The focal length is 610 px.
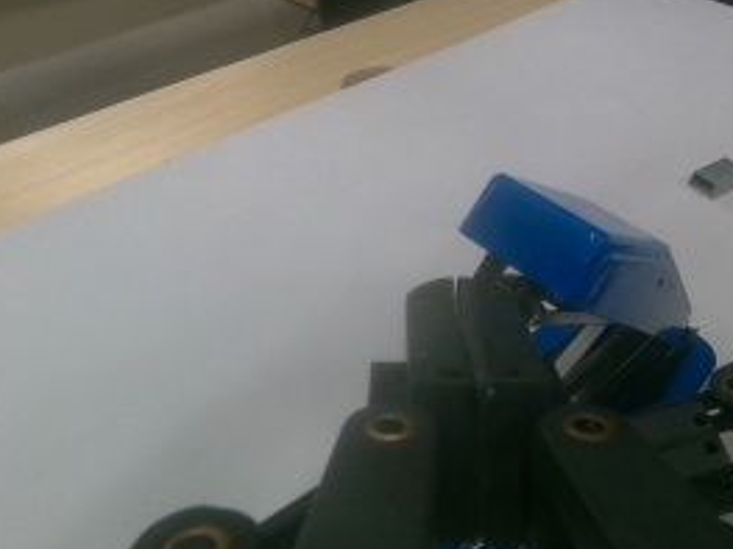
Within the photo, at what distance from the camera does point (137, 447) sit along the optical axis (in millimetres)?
180

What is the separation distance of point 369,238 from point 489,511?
17.8cm

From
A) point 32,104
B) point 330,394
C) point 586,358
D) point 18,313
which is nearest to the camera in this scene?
point 586,358

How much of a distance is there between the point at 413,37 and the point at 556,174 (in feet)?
0.66

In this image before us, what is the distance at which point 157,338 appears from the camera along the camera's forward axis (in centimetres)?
20.9

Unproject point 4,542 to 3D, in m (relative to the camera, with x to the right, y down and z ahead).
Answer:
(-0.095, 0.070, 0.160)

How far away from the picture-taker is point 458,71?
0.35 metres

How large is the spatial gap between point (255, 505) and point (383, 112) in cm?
21.3

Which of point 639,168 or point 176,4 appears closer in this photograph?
point 639,168

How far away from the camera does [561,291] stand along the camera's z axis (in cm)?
10.6

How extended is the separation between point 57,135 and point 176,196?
0.404 ft

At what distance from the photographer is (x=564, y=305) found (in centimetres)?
10.8

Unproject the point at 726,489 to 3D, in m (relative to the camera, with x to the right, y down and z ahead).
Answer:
(0.070, 0.042, 0.113)

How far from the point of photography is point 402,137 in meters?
0.30

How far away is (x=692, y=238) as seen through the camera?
0.25 m

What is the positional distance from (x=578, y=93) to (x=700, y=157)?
7.6 centimetres

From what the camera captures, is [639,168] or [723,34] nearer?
[639,168]

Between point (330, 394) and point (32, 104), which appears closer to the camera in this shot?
point (330, 394)

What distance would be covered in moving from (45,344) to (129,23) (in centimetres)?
136.0

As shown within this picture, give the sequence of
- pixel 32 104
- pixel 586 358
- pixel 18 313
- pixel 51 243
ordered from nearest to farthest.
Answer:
pixel 586 358 → pixel 18 313 → pixel 51 243 → pixel 32 104

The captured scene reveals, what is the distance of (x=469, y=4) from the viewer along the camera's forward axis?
0.47m

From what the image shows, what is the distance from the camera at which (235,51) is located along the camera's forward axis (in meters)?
1.43

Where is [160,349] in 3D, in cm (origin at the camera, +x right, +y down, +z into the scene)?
(-6.9, 2.5, 20.6)
